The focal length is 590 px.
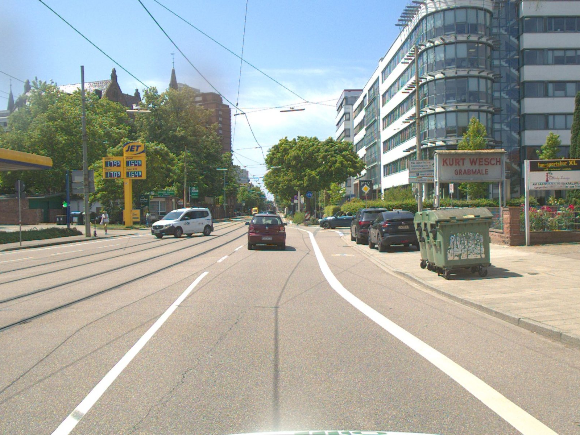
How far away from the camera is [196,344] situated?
7.09 metres

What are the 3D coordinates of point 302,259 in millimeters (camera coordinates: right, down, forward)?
(429, 1346, 19879)

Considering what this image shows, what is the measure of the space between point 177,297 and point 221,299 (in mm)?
890

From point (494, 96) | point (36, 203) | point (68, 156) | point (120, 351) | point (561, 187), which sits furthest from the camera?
point (68, 156)

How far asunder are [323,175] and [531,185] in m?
40.2

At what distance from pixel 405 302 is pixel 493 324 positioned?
2.18m

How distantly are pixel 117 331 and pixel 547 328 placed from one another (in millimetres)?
5658

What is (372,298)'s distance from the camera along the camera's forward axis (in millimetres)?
10671

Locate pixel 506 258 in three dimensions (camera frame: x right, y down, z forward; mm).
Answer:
(6148, 1103, 16401)

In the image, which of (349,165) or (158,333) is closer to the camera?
(158,333)

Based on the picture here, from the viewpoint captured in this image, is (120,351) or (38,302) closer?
(120,351)

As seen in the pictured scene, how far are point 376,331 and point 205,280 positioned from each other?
6.39 meters

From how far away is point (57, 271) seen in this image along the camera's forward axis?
16.8 metres

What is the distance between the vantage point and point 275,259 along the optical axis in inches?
762

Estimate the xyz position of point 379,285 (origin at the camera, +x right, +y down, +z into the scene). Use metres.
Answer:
(1.92, 1.39, 12.50)

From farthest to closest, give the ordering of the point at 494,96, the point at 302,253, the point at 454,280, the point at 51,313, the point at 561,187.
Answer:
the point at 494,96, the point at 302,253, the point at 561,187, the point at 454,280, the point at 51,313

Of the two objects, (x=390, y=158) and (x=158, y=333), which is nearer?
(x=158, y=333)

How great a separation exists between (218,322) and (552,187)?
625 inches

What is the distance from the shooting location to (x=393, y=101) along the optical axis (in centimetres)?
7292

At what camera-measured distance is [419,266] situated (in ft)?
53.2

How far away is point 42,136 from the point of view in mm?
77756

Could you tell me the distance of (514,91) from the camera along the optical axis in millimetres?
59268

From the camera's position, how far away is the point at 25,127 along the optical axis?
264 ft
